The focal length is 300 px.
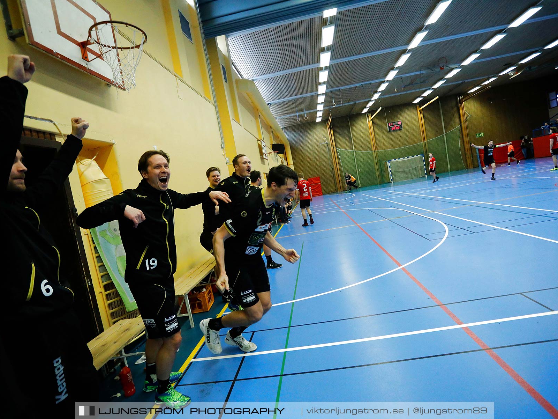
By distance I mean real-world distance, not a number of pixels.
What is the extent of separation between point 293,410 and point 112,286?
9.17 feet

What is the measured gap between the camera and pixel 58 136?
331 cm

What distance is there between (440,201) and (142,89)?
33.4ft

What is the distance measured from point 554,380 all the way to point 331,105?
23.5 meters

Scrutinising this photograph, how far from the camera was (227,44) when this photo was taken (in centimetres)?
1201

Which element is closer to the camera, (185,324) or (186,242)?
(185,324)

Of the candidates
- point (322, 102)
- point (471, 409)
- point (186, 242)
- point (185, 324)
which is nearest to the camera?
point (471, 409)

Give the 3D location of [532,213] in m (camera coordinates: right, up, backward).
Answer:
(5.67, -0.09, -6.57)

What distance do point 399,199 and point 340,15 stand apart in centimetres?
795

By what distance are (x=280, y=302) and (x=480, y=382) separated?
2.70 meters

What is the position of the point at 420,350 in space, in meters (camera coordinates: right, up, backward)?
(1.26, -1.25, -2.63)

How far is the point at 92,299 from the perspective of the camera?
3457 mm

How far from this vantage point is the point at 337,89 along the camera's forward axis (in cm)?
1971

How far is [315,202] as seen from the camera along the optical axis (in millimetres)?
21234

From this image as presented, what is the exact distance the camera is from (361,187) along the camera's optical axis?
27634mm

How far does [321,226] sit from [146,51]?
23.6 ft

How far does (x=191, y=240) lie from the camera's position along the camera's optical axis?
245 inches

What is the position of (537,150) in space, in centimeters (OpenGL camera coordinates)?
(2217, 505, -2519)

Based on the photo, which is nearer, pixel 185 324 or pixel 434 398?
pixel 434 398

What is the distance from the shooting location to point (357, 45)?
13.9 m

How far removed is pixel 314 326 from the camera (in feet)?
11.4

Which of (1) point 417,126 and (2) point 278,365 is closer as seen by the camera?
(2) point 278,365

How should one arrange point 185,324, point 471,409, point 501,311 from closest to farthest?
point 471,409 < point 501,311 < point 185,324
